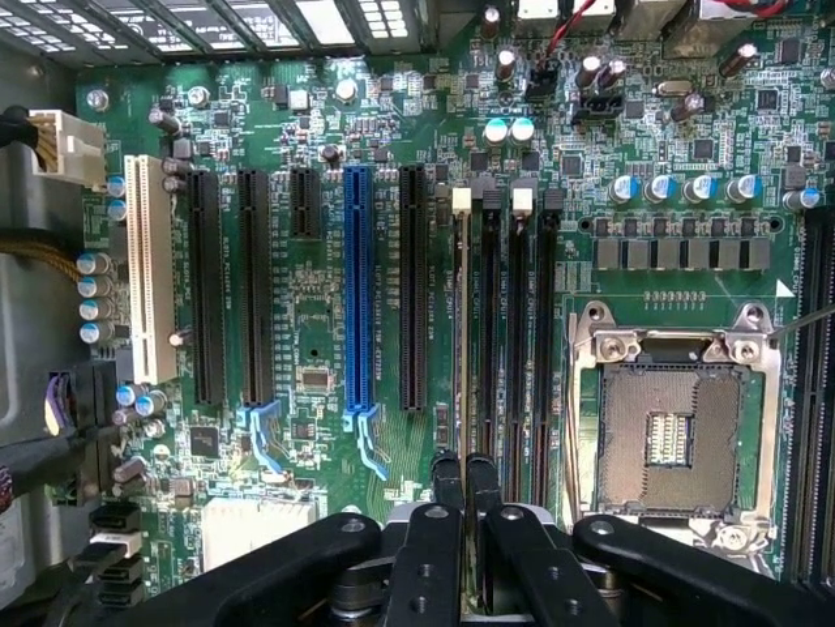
depth of the empty processor socket
In centimetres, please. A rough figure will do.
19
the empty processor socket broader than 6.9 cm
(Y/N)
N
Checking: how far is the white latch @ column 459, row 201 from the empty processor socket @ column 672, row 423? In centimetres, please. A rough figure will do.
11
